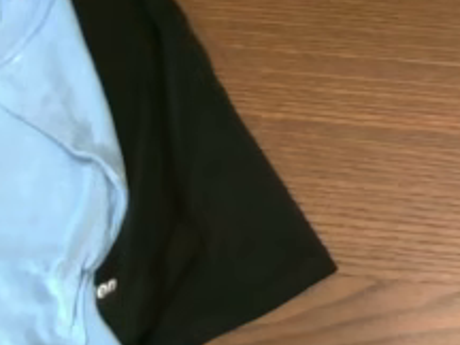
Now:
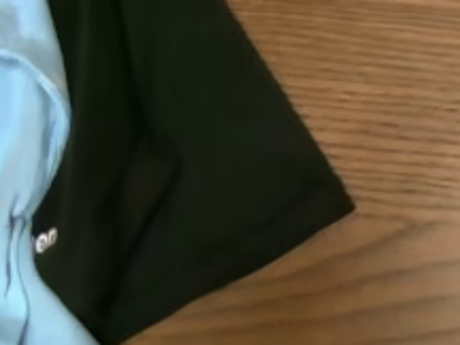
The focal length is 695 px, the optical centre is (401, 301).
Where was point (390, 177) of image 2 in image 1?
[364, 248]
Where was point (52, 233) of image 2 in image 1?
[111, 282]
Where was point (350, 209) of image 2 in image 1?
[333, 270]
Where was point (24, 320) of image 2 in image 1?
out of view
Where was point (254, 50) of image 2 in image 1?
[264, 157]
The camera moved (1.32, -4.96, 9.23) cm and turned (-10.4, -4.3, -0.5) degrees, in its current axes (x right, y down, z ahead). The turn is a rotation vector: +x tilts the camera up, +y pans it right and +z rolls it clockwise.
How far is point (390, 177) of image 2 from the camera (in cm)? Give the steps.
Match in image 1: (364, 248)
Lens distortion: small
With the camera's turn undone = (364, 248) rotated by (10.4, 4.3, 0.5) degrees = (417, 118)
Shift in y = 118 − 177 = -59 px
Pixels from centre = 118 − 301 = -183 px
Depth = (focal length × move down − pixels from centre × move ahead) ÷ shift = (695 × (-4.96) − (-183) × 9.23) ÷ (-59) = (-3447.2 − (-1689.09)) ÷ (-59) = -1758.11 ÷ (-59) = 29.8 cm
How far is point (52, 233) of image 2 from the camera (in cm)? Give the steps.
Match in image 1: (111, 282)
Lens distortion: small
With the camera's turn undone = (111, 282) rotated by (10.4, 4.3, 0.5) degrees = (166, 154)
Shift in x = 166 − 52 = 114 px
Pixels from centre = 166 − 401 = -235 px
Depth = (focal length × move right − pixels from centre × move ahead) ÷ shift = (695 × 1.32 − (-235) × 9.23) ÷ 114 = (917.4 − (-2169.05)) ÷ 114 = 3086.45 ÷ 114 = 27.1 cm
